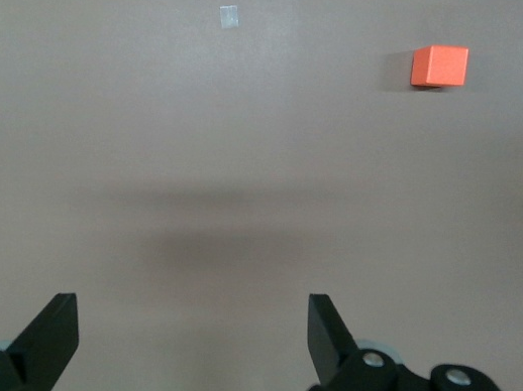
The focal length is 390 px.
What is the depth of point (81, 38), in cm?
55.2
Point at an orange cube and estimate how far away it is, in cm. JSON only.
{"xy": [439, 64], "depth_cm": 50.3}
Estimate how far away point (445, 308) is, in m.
0.593
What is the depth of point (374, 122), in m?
0.558
